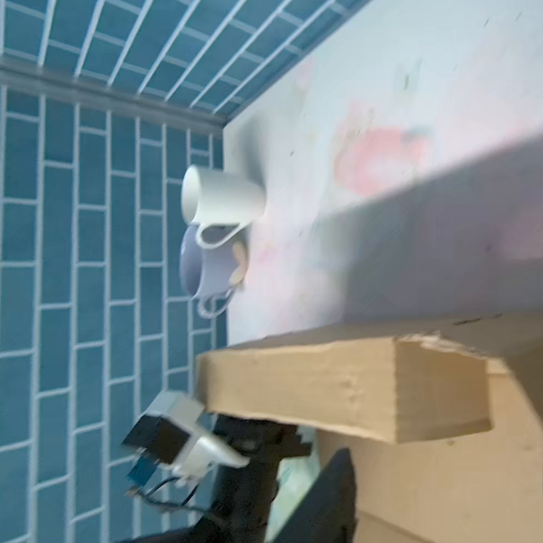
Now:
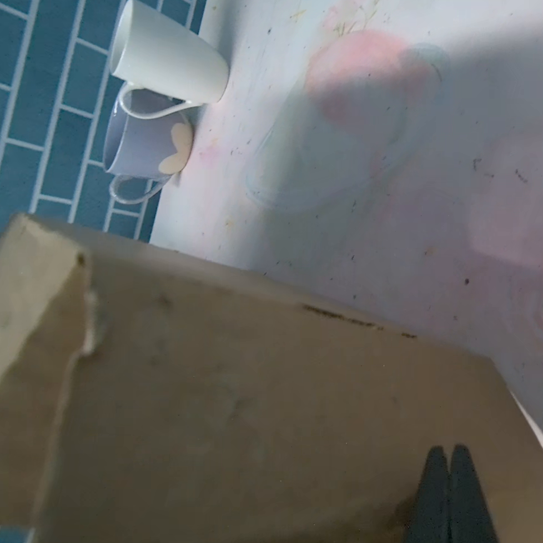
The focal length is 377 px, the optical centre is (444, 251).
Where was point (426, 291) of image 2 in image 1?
[467, 265]
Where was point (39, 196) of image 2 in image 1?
[140, 338]
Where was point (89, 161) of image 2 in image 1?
[168, 299]
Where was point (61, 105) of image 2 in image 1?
[140, 263]
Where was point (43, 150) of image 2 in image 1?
[135, 302]
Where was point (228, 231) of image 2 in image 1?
[304, 301]
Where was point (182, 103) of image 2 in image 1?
[238, 226]
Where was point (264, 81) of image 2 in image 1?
[299, 187]
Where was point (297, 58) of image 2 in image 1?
[322, 163]
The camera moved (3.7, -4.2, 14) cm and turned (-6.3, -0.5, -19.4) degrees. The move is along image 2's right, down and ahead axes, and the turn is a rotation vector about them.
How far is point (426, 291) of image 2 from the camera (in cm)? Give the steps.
Match in image 1: (467, 265)
Lens distortion: small
Corrected for the turn = (467, 265) rotated by (6.3, 0.5, 19.4) degrees = (471, 232)
Disparity in y = 232 - 291 = -59 px
Pixels from centre = 232 - 251 = -19 px
Depth = (focal length × move down - pixels from centre × move ahead) / disparity = (377 × (-4.2) - (-19) × 14) / (-59) = (-1583.4 - (-266)) / (-59) = -1317.4 / (-59) = 22.3 cm
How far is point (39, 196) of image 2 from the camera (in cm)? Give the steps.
Match in image 1: (140, 338)
Lens distortion: small
Corrected for the turn = (140, 338) rotated by (6.3, 0.5, 19.4) degrees = (142, 192)
Disparity in x = 142 - 39 = 103 px
Pixels from centre = 142 - 444 = -302 px
Depth = (focal length × move right - pixels from centre × move ahead) / disparity = (377 × 3.7 - (-302) × 14) / 103 = (1394.9 - (-4228)) / 103 = 5622.9 / 103 = 54.6 cm
